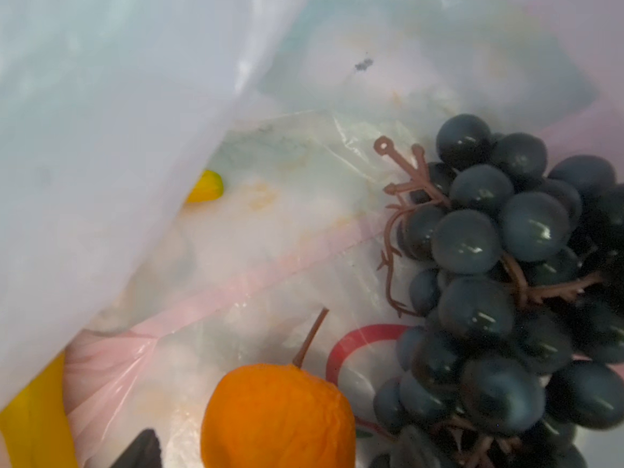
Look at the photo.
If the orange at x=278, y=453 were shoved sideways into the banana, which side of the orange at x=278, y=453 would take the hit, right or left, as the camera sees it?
left
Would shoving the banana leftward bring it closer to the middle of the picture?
no
